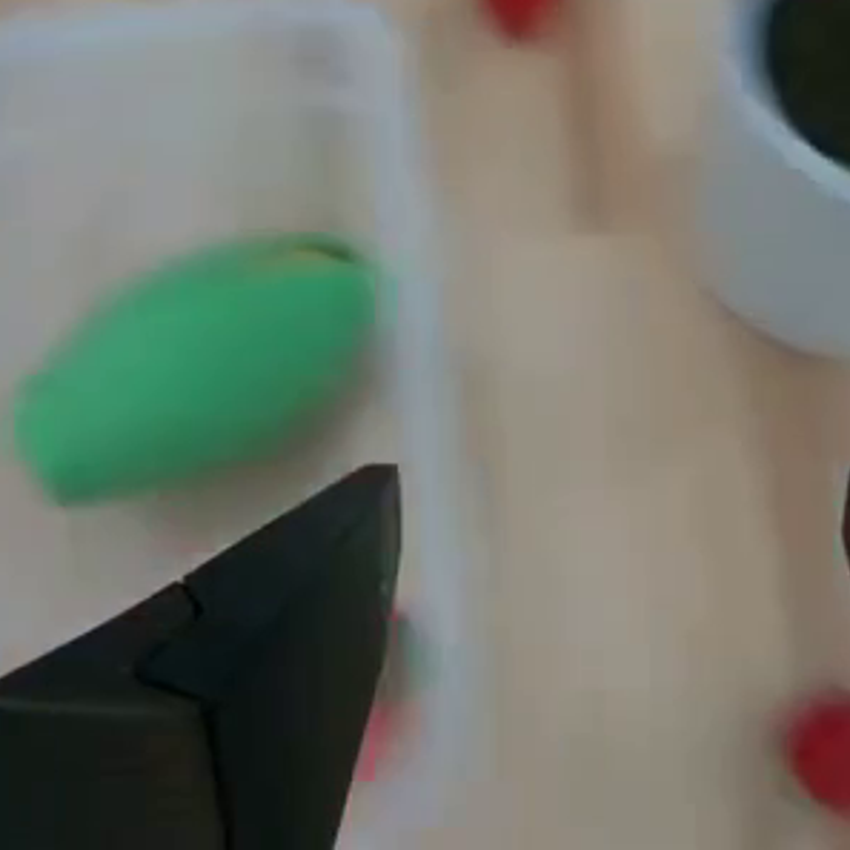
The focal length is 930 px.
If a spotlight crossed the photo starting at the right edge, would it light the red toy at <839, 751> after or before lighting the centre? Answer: Before
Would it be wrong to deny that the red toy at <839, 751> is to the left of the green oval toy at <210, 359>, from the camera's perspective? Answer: No
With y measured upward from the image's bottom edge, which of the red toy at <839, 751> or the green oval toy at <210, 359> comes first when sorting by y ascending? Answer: The red toy
